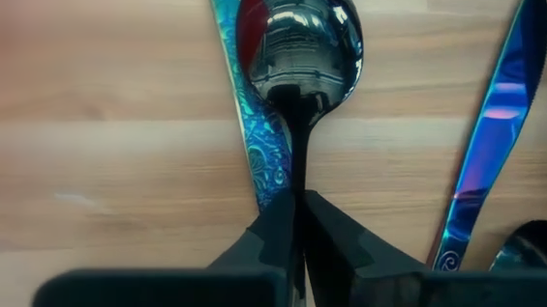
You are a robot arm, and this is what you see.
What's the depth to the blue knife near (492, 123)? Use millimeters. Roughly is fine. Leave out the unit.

129

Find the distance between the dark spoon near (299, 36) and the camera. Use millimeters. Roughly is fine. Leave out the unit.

100

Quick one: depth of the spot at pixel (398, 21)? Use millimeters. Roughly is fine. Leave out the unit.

128

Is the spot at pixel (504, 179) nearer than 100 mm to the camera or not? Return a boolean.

False

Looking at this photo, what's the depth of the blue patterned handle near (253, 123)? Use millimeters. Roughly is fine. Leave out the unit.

115

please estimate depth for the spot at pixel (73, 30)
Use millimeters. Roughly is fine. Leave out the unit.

111

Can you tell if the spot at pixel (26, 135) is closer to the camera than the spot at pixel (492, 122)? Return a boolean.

True

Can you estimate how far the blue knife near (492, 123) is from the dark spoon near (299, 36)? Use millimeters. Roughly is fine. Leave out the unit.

91

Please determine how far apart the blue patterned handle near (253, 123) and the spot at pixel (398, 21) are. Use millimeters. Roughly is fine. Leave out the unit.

74

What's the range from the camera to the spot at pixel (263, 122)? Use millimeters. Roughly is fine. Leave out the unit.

115

